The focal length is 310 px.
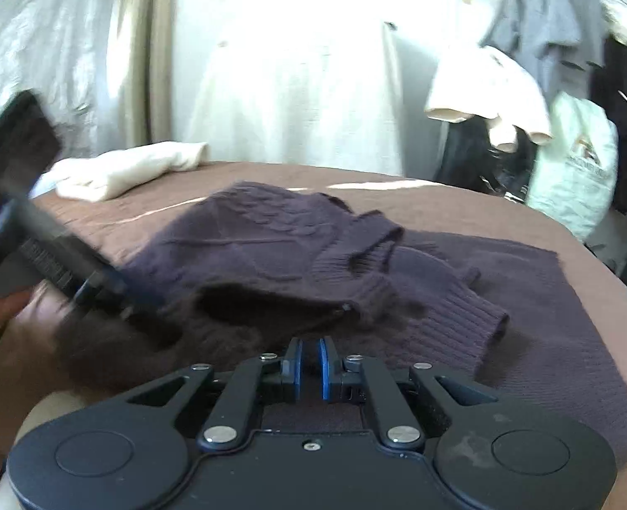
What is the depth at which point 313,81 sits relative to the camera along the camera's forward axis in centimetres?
91.0

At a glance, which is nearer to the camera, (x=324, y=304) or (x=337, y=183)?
(x=324, y=304)

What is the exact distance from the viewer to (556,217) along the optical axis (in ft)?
2.736

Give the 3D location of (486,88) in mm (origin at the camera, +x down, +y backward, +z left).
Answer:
(-527, -760, -532)

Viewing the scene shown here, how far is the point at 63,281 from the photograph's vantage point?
0.385 feet

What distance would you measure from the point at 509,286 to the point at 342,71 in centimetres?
87.9

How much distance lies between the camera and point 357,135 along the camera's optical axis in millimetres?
947

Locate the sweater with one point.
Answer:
(274,244)

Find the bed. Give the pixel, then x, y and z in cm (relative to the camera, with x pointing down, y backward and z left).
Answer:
[482, 211], at (-9.6, -58.1, -35.3)

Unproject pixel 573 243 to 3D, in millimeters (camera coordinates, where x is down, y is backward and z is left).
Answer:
(-35, -486, -545)

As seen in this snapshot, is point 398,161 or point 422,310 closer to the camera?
point 422,310

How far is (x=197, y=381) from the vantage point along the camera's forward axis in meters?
0.078

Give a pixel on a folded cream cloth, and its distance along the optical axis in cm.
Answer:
(128, 169), 57.8 cm

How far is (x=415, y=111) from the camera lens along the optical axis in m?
1.098

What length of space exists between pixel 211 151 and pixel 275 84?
0.335 metres

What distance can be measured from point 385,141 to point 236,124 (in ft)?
1.660

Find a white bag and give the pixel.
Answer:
(578,169)

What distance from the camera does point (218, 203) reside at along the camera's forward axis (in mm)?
316

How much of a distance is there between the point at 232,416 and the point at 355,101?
1.018 metres

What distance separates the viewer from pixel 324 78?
90.5 centimetres

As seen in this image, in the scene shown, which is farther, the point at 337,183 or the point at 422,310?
the point at 337,183
